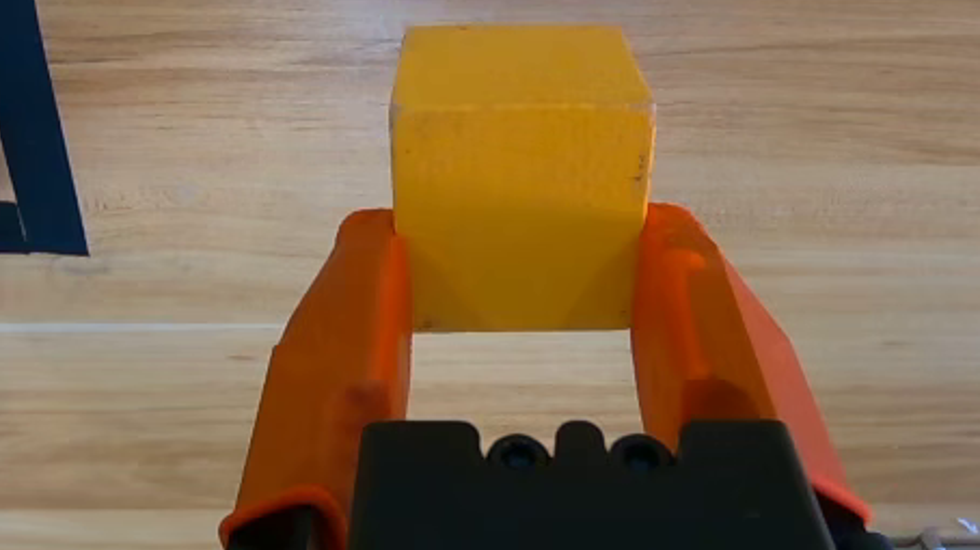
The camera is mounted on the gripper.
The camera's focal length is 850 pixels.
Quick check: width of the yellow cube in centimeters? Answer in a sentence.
To grasp the yellow cube, the gripper must open about 3.9 cm.
